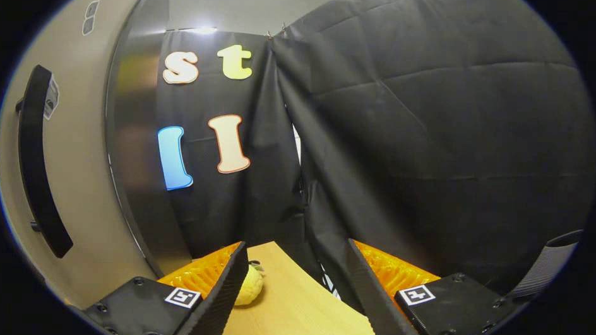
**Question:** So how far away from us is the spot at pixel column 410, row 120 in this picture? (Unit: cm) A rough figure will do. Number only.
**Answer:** 53

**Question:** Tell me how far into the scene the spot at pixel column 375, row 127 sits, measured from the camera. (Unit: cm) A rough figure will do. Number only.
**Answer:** 63

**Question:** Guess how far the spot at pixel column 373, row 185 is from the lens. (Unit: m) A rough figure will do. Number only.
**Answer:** 0.69

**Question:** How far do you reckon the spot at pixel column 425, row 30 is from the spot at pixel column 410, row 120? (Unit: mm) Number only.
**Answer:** 358

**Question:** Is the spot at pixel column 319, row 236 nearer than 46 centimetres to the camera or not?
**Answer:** Nope

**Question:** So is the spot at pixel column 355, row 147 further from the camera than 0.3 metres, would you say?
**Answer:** Yep

